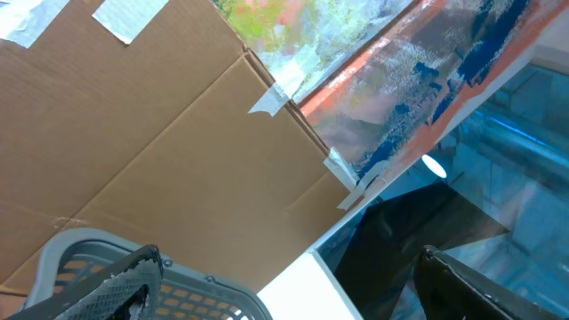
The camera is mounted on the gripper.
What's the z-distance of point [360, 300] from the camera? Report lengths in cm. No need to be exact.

It's 84 centimetres away.

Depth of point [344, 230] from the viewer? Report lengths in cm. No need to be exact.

94 centimetres or so.

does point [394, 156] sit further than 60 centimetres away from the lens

Yes

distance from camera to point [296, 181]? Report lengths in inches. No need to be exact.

27 inches from the camera.

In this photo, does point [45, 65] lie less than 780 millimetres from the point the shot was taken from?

Yes

